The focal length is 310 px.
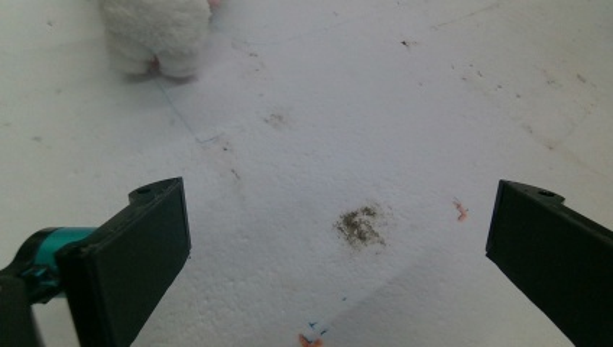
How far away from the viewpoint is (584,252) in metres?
0.067

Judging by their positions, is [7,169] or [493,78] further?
[493,78]

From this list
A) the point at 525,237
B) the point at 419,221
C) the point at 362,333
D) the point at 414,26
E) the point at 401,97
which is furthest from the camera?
the point at 414,26

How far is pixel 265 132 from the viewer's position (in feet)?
0.555

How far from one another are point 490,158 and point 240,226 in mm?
149

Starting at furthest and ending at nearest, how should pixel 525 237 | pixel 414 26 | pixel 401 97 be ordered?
pixel 414 26
pixel 401 97
pixel 525 237

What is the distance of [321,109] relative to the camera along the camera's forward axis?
0.185 metres

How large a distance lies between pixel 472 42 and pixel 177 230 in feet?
0.871

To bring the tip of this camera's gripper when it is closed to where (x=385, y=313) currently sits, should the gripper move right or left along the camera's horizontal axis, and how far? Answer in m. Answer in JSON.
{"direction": "right", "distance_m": 0.023}

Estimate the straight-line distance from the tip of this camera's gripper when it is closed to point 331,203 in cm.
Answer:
3.9

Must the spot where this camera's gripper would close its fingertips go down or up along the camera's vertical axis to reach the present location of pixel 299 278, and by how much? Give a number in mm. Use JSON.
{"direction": "down", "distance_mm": 36}

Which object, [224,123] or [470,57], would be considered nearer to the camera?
[224,123]

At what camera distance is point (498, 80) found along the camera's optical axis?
228 mm

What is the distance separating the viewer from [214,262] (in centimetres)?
12.9

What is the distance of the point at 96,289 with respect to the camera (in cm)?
5.5

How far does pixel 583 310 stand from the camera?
67 mm

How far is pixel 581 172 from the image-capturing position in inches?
7.48

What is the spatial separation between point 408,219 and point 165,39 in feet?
0.479

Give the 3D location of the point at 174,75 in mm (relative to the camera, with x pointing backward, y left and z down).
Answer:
(-171, 73, -54)

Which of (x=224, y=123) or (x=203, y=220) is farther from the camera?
(x=224, y=123)

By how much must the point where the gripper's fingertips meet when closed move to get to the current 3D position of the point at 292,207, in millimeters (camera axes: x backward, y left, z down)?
(-34, 16, 8)

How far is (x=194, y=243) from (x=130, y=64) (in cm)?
10.0

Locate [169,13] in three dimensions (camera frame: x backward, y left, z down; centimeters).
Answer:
(-14.3, 6.3, -7.3)

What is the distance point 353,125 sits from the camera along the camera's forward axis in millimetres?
182

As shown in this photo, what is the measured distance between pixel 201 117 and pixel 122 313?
0.122 m

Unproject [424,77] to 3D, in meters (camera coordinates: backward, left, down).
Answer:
(-0.216, -0.081, -0.067)

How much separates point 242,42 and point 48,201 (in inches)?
5.53
